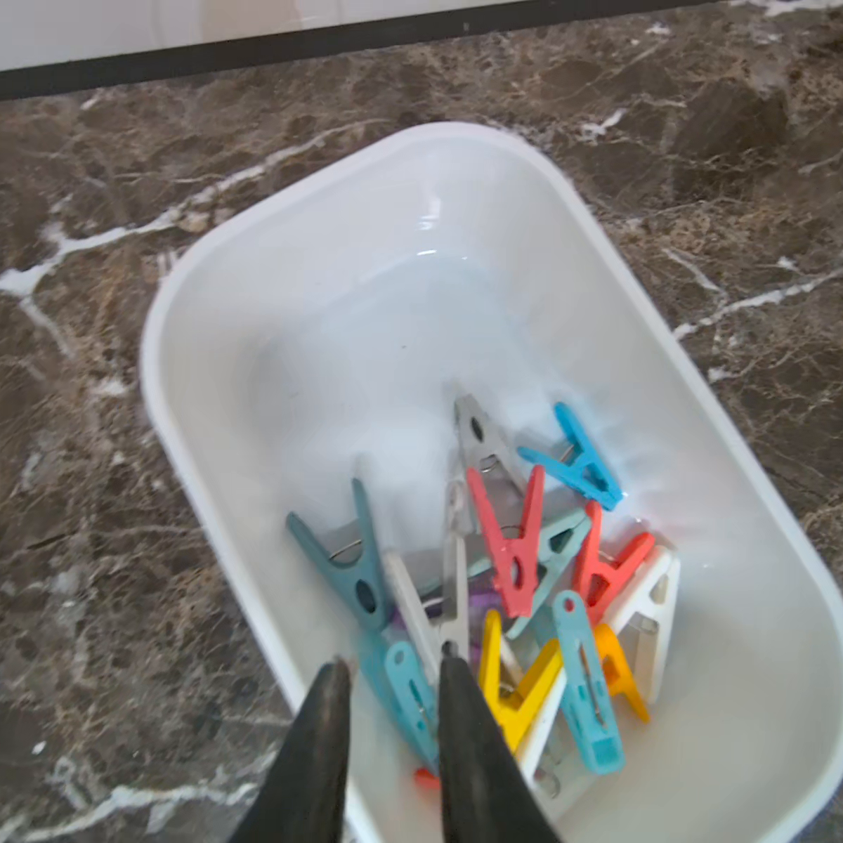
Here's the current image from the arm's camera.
To drag a selection box from the center of the yellow clothespin at x=518, y=707 to the center of the red clothespin at x=513, y=554 in top-origin pixel coordinates, would the y displacement be positive or negative?
Negative.
With respect to the red clothespin at x=513, y=554, does a leftward slide of the gripper in the camera image move it toward it or away from it?
Away from it.
